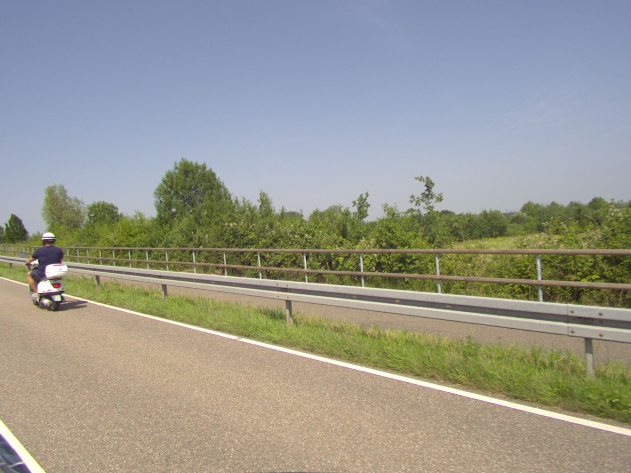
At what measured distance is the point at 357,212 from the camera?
12.8 metres

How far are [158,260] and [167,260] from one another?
92 centimetres

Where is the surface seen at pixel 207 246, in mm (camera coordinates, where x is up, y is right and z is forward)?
(-380, -4399, 15784)

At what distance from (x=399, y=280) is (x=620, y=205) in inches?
197

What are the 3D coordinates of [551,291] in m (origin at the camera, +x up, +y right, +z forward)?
(-1.07, 4.74, 8.16)

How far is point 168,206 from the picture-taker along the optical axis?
20437 mm

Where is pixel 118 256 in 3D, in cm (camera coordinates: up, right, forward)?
(-110, -1093, 2124)

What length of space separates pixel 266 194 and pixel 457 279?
9222 millimetres

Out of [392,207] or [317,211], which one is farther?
[317,211]

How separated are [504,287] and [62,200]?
51462mm

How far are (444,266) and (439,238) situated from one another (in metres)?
1.61

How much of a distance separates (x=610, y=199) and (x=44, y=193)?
2061 inches

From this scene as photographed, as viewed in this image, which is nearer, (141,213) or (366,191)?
(366,191)

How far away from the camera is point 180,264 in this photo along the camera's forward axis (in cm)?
1578

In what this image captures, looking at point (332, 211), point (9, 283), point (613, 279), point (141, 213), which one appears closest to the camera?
point (613, 279)

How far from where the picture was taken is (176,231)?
63.7ft

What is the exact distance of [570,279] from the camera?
7991mm

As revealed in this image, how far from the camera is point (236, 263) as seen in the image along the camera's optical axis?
1436 centimetres

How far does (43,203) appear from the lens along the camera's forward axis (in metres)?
47.0

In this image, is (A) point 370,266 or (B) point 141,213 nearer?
(A) point 370,266

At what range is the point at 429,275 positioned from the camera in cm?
1018

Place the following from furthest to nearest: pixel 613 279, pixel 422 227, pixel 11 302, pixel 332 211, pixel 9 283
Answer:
pixel 9 283
pixel 332 211
pixel 422 227
pixel 11 302
pixel 613 279

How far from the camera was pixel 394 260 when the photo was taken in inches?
407
